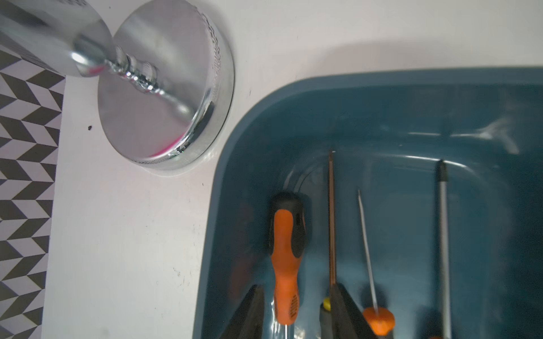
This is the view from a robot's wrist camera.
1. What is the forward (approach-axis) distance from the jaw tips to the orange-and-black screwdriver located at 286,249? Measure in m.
0.029 m.
